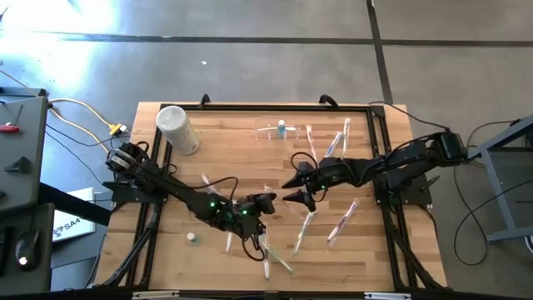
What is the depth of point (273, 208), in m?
0.727
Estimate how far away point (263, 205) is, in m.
0.725
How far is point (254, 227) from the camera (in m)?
0.760
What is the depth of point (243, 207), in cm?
75.8
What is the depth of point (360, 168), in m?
0.801
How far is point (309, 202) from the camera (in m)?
0.785
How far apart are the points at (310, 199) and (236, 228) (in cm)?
24.5
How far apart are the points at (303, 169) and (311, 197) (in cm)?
8.8
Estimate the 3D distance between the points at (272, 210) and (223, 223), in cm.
13.6
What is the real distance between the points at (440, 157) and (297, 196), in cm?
41.4
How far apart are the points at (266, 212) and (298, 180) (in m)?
0.220
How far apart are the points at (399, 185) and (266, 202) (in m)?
0.477
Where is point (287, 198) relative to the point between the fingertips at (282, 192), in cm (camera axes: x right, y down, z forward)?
1.5, 1.5, -2.8
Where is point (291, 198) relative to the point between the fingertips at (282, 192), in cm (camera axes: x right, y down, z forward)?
2.5, 1.4, -3.2
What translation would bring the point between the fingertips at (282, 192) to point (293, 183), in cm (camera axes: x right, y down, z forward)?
3.8, -2.9, 1.4
